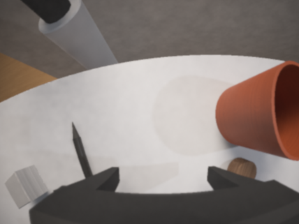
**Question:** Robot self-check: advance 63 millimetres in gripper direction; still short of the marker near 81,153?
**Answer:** No.

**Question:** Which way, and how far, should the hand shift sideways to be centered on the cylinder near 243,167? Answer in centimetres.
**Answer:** Right 10.3 centimetres.

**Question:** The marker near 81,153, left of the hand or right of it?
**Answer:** Left.

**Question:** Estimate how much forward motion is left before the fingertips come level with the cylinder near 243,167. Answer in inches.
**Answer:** About 0.6 inches.

